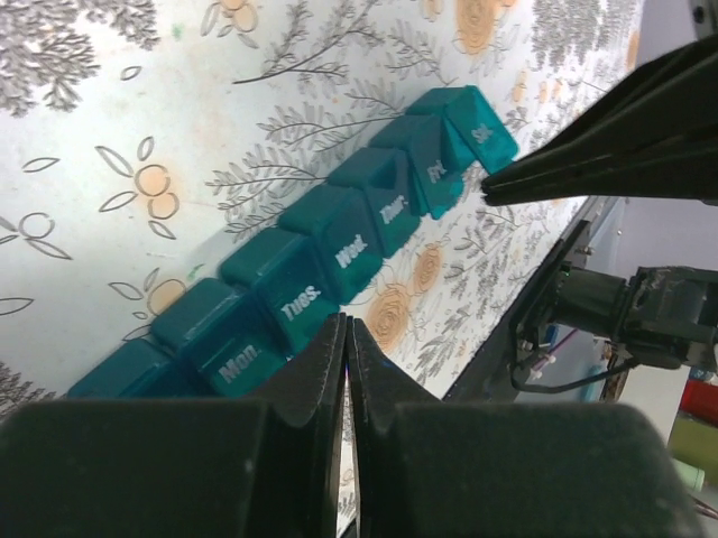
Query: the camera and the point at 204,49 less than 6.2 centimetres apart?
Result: No
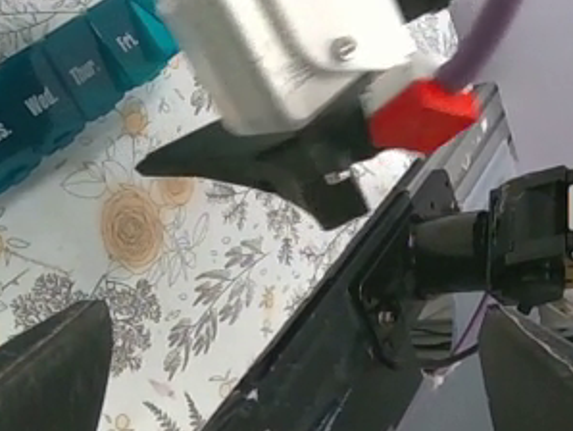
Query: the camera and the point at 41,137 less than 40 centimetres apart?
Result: Yes
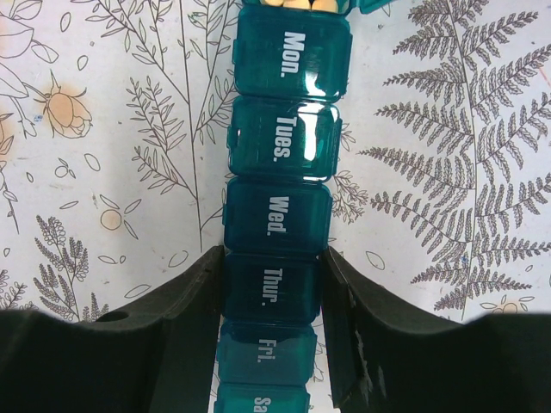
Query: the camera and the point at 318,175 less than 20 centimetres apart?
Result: Yes
